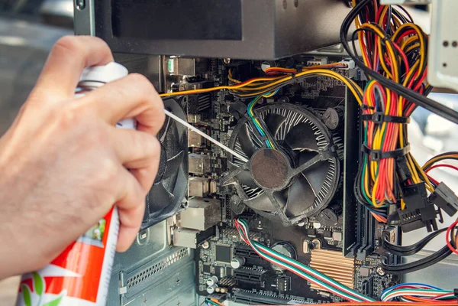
the black wire at (421, 262) z distance from camera:
65.9 centimetres
the cable bundle at (275, 84) z distance from camera:
69.1 centimetres
pixel (285, 72) z distance from camera:
69.6 centimetres
the black cable connector at (417, 209) z distance from camera:
64.3 centimetres
the motherboard z distance from camera:
71.0 centimetres
pixel (301, 117) z distance from camera:
70.0 centimetres
distance camera to pixel (446, 51):
56.6 centimetres
